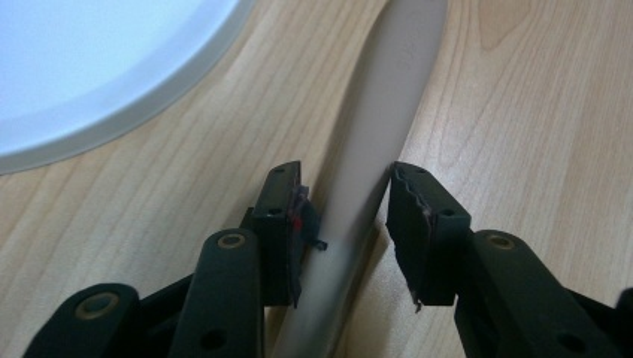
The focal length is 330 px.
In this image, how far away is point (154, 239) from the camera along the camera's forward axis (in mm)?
107

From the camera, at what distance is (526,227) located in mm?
120

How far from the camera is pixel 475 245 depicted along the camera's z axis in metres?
0.066

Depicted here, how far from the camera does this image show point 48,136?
100 millimetres

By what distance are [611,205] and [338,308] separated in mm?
118

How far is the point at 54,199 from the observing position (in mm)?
107

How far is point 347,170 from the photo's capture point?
9.6 centimetres

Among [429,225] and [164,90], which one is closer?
[429,225]

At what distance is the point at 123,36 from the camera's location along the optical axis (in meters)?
0.112

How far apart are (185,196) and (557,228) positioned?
0.449 feet

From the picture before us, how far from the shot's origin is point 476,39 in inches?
5.47

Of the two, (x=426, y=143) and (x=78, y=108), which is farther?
(x=426, y=143)

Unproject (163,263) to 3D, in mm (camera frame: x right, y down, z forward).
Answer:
(-50, 27, 105)

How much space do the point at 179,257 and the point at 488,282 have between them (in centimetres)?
9.0

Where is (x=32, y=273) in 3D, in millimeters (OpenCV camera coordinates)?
(-89, 30, 101)

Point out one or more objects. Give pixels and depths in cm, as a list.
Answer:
- beige handle (373, 172): 9.6 cm

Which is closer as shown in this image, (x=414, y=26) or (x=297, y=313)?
(x=297, y=313)
